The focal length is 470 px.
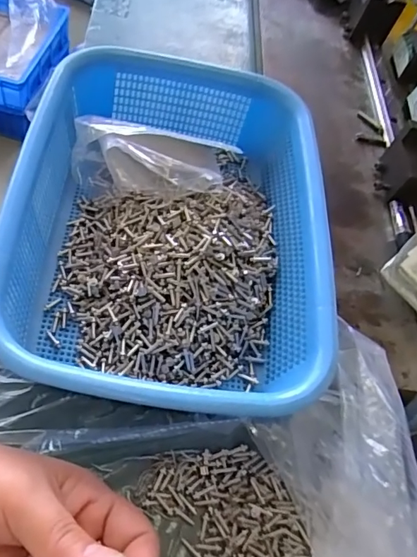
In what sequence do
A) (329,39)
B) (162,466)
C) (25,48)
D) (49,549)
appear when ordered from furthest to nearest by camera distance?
(25,48), (329,39), (162,466), (49,549)

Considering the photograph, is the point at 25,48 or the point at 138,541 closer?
the point at 138,541

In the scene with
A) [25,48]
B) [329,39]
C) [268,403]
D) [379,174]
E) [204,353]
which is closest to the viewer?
[268,403]

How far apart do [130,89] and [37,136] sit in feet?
0.385

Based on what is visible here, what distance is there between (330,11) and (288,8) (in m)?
0.054

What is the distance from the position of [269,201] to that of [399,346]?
0.150 meters

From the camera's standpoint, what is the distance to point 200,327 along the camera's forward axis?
0.318 metres

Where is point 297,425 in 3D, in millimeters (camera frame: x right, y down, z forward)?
(55, 95, 315)

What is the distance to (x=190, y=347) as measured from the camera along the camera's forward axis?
1.025 ft

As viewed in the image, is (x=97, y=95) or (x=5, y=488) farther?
(x=97, y=95)

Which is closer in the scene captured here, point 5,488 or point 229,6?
point 5,488

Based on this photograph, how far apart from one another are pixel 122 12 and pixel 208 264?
37.2 centimetres

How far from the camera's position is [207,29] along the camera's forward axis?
1.805 feet

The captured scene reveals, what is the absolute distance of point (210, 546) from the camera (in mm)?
273

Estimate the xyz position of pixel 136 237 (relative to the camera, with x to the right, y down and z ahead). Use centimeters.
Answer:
(-5.4, -2.9, 33.7)

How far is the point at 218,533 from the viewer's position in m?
0.276

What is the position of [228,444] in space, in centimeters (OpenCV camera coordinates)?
(1.0, 10.5, 30.1)

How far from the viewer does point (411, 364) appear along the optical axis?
358 millimetres

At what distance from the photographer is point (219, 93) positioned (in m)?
0.406

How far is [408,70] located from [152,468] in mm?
479

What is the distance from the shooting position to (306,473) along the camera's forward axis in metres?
0.308

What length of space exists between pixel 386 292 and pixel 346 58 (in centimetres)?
30.3

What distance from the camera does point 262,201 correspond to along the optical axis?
41.2cm
